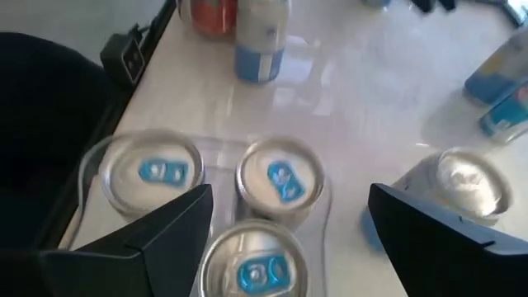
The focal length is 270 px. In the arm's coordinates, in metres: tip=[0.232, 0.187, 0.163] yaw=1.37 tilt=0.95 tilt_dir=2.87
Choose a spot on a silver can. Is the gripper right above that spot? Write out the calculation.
Silver can: at (454, 178)
Going straight down, the gripper lands at: (260, 269)
Error right in the picture: about 0.127 m
Error up in the picture: about 0.042 m
Picture right, in the arm's axes = (cos(yaw), sin(yaw)) = (cos(1.37), sin(1.37)) = (0.199, 0.980)
Picture up, in the arm's axes = (-sin(yaw), cos(yaw)) = (-0.980, 0.199)
Move = error right * picture right + error up * picture up = 0.127 * (0.199, 0.980) + 0.042 * (-0.980, 0.199) = (-0.016, 0.133) m
New position = tip + move = (0.232, 0.187) + (-0.016, 0.133) = (0.216, 0.320) m
Length of the move = sqrt((-0.016)^2 + 0.133^2) = 0.134 m
Lined up (within 0.02 m)? 0.134 >= 0.02, so no
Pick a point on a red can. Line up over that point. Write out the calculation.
Red can: at (213, 12)
Going straight down, the gripper lands at: (260, 269)
Error right in the picture: about -0.080 m
Error up in the picture: about 0.333 m
Picture right, in the arm's axes = (cos(yaw), sin(yaw)) = (cos(1.37), sin(1.37)) = (0.199, 0.980)
Picture up, in the arm's axes = (-sin(yaw), cos(yaw)) = (-0.980, 0.199)
Move = error right * picture right + error up * picture up = -0.080 * (0.199, 0.980) + 0.333 * (-0.980, 0.199) = (-0.342, -0.012) m
New position = tip + move = (0.232, 0.187) + (-0.342, -0.012) = (-0.110, 0.175) m
Length of the move = sqrt((-0.342)^2 + (-0.012)^2) = 0.342 m
Lined up already (within 0.02 m)? 0.342 >= 0.02, so no
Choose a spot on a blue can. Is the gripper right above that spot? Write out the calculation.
Blue can: at (503, 123)
Going straight down, the gripper lands at: (260, 269)
Error right in the picture: about 0.336 m
Error up in the picture: about 0.194 m
Picture right, in the arm's axes = (cos(yaw), sin(yaw)) = (cos(1.37), sin(1.37)) = (0.199, 0.980)
Picture up, in the arm's axes = (-sin(yaw), cos(yaw)) = (-0.980, 0.199)
Move = error right * picture right + error up * picture up = 0.336 * (0.199, 0.980) + 0.194 * (-0.980, 0.199) = (-0.123, 0.368) m
New position = tip + move = (0.232, 0.187) + (-0.123, 0.368) = (0.109, 0.555) m
Length of the move = sqrt((-0.123)^2 + 0.368^2) = 0.388 m
Lined up (within 0.02 m)? 0.388 >= 0.02, so no
